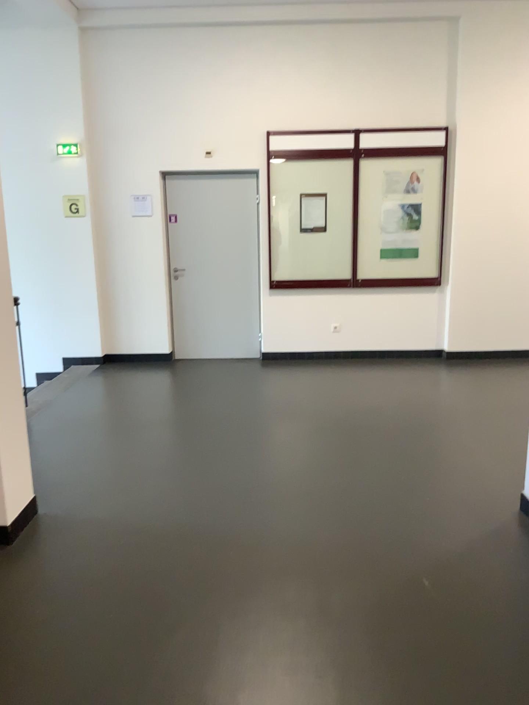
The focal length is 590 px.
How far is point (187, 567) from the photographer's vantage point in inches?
100

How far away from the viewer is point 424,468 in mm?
3547

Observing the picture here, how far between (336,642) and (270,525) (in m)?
0.85

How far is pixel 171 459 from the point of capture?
3709mm

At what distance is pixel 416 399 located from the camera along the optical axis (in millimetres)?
4891

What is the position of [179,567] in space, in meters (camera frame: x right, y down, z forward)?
(-0.37, 0.94, 2.54)

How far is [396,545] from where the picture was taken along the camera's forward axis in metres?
2.69

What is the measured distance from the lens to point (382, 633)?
2113 mm

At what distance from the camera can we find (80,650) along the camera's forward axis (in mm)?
2057

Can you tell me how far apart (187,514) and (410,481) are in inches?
50.5

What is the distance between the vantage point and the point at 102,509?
3061mm

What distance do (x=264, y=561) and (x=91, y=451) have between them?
1.72 metres

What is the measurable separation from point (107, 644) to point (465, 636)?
4.17ft

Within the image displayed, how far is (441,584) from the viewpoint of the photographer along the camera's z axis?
240 centimetres

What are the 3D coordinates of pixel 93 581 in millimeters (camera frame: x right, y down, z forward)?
(-717, 962, 2455)

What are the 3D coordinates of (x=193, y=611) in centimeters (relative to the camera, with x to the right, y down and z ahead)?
(-28, 100, 225)
